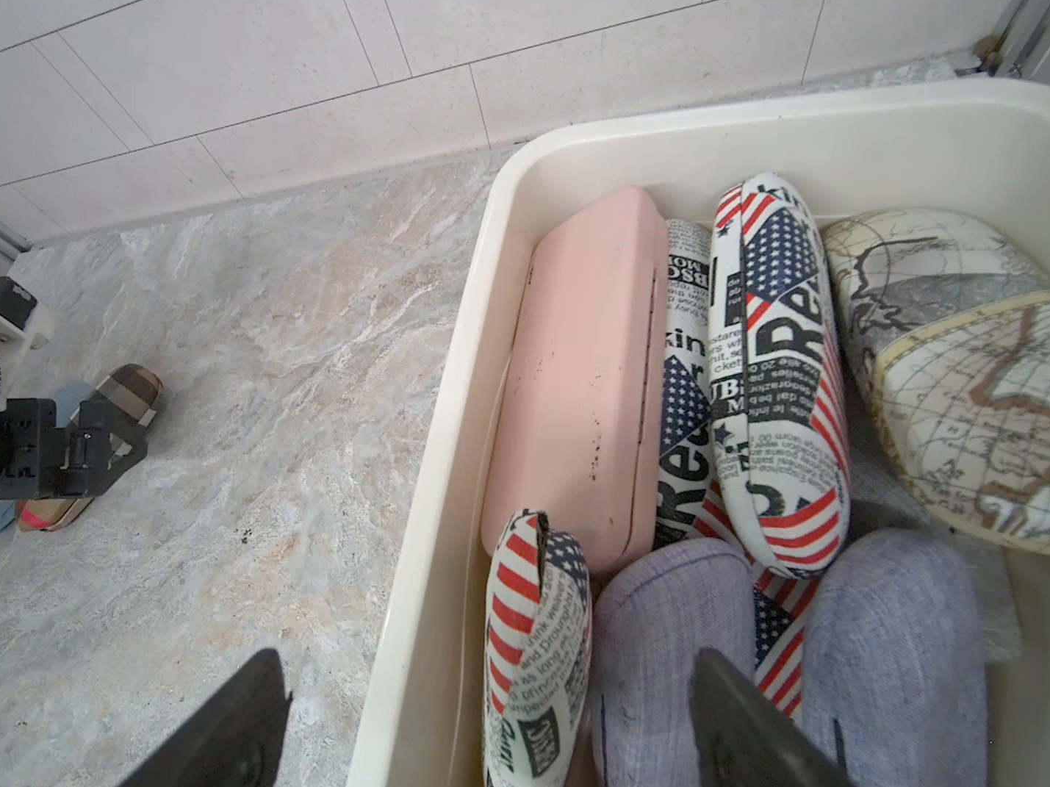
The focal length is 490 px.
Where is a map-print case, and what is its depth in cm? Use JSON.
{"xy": [1001, 379], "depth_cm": 15.0}
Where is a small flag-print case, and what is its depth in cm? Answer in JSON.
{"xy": [537, 647], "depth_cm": 11.9}
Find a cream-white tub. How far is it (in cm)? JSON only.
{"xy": [459, 379], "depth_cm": 20.5}
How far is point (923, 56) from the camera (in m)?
0.446
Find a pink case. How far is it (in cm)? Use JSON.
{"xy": [574, 379], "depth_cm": 20.1}
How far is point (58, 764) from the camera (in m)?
0.367
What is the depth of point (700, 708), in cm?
8.8
